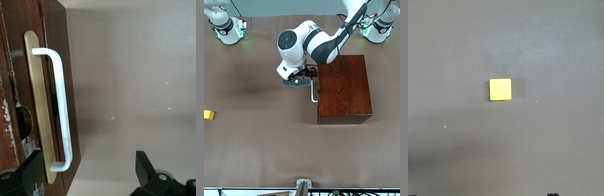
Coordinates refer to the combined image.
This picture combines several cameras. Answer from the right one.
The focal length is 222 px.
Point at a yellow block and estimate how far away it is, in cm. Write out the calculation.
Position in the image: (500, 89)
Opposite edges: (489, 89), (511, 89)
Apparent span = 511 - 489 = 22 px
Real span ≈ 5.2 cm
Distance from the camera = focal length × real span / apparent span = 222 × 5.2 / 22 = 52.5 cm
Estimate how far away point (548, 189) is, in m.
0.609
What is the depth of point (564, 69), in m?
0.549
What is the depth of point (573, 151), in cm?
58.7
